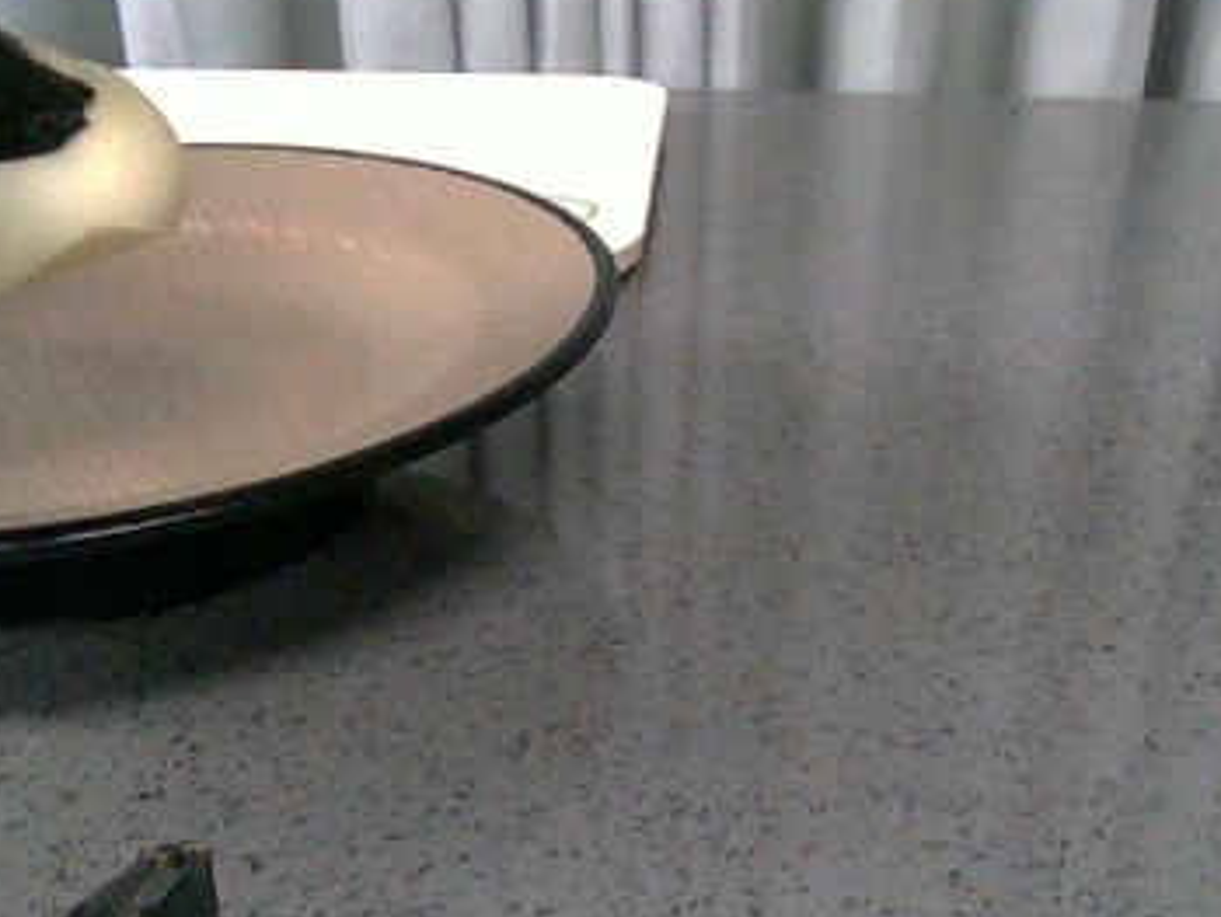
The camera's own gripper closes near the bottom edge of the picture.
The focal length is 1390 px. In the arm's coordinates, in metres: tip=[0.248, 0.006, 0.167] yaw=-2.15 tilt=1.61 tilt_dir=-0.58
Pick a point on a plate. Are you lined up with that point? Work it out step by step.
Plate: pixel (336, 315)
Spot straight below the gripper: below the picture
Offset right in the picture ≈ -0.084 m
Offset up in the picture ≈ 0.250 m
Picture right, in the arm's axes = (cos(yaw), sin(yaw)) = (cos(-2.15), sin(-2.15)) = (-0.547, -0.837)
Picture up, in the arm's axes = (-sin(yaw), cos(yaw)) = (0.837, -0.547)
Move = offset right × picture right + offset up × picture up = -0.084 × (-0.547, -0.837) + 0.250 × (0.837, -0.547) = (0.255, -0.066) m
Target = tip + move = (0.248, 0.006) + (0.255, -0.066) = (0.503, -0.060) m
Length of the move = √(0.255² + (-0.066)²) = 0.263 m
Lined up (within 0.02 m)? 0.263 ≥ 0.02, so no
